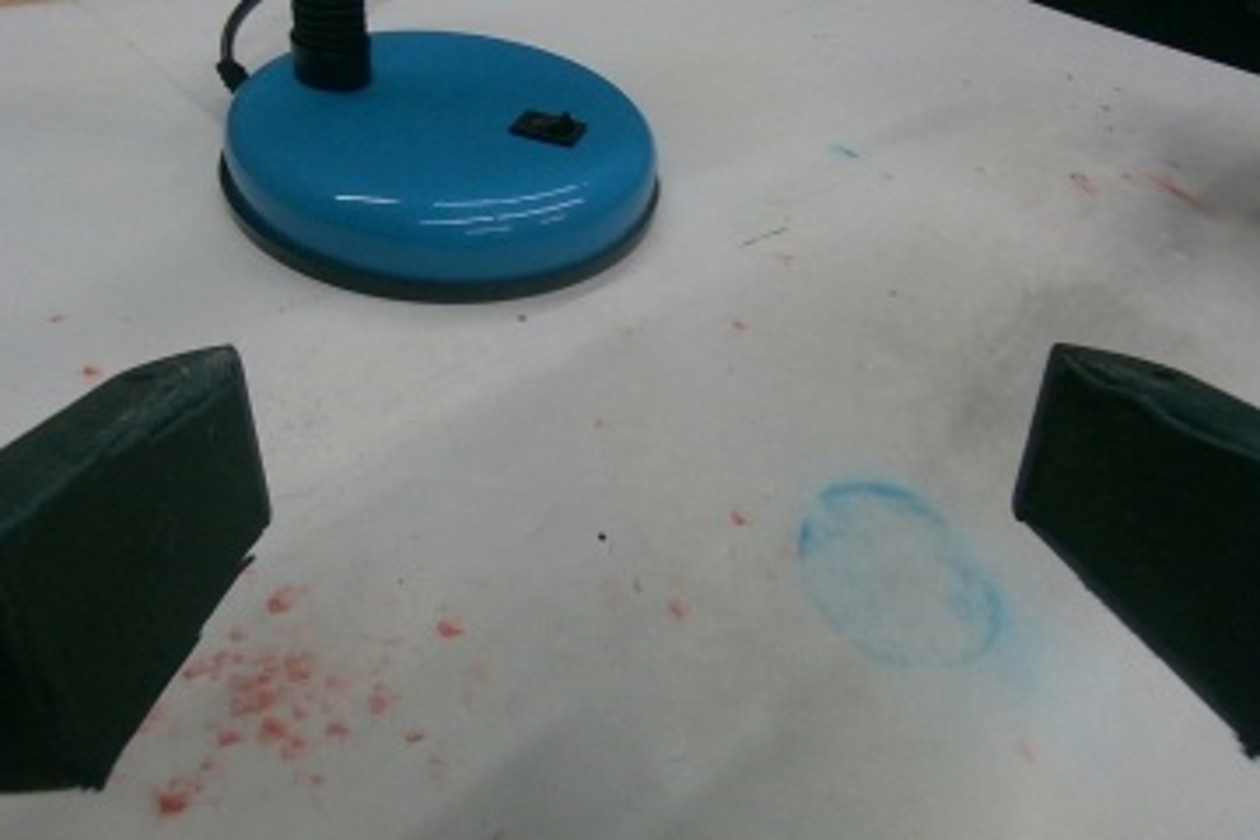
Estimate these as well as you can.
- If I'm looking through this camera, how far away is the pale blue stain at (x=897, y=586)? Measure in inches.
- It's about 6.6 in away.
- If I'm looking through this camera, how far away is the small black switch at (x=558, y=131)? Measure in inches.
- It's about 9.5 in away.
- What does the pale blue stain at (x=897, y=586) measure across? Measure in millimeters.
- I'd estimate 45 mm.
